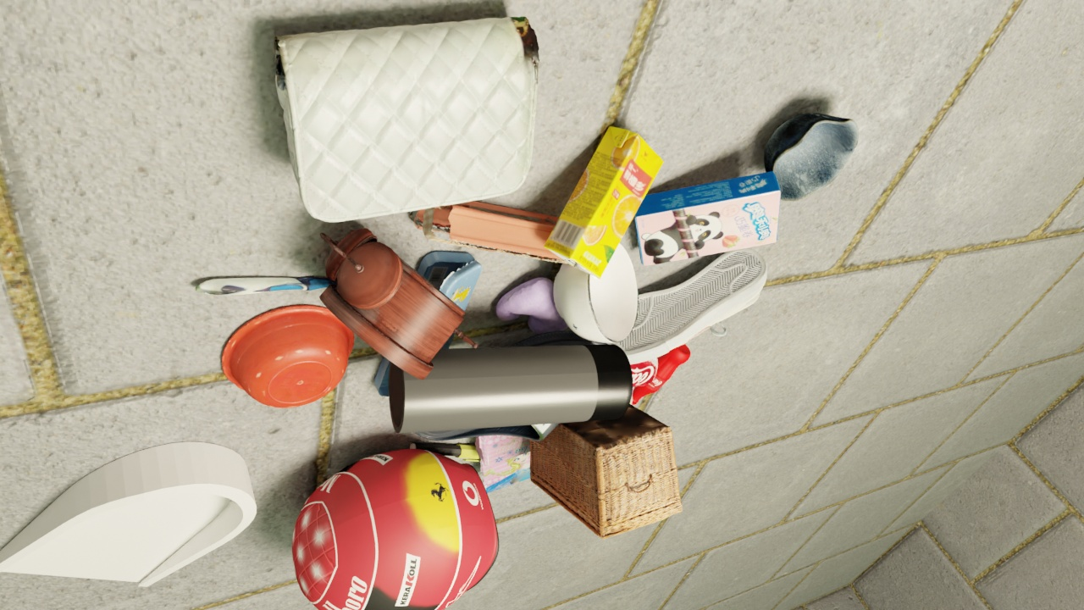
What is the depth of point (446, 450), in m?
1.033
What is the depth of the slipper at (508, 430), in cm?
90.7
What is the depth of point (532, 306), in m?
0.864
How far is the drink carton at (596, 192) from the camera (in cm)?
75.4
